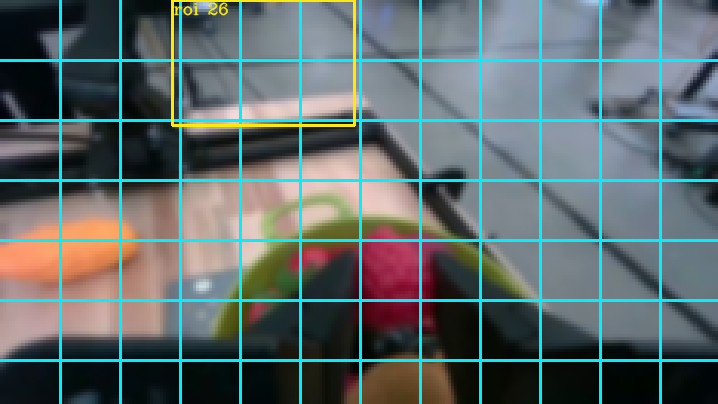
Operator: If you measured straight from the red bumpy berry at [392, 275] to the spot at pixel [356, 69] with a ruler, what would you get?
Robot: It comes to 3.02 meters.
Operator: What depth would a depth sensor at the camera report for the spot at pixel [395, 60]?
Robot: 3.14 meters, roughly.
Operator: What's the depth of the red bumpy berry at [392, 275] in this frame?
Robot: Roughly 0.10 meters from the viewpoint.
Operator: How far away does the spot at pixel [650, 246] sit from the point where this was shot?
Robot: That's 1.77 meters.
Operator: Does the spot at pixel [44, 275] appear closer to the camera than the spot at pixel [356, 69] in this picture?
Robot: yes
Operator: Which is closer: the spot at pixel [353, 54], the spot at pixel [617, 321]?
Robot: The spot at pixel [617, 321] is closer.
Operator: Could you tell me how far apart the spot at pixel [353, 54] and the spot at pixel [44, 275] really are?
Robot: About 3.12 meters apart.
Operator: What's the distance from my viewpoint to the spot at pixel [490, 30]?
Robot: That's 4.02 meters.
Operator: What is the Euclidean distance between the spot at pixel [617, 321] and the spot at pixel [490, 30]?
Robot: I get 3.54 meters.
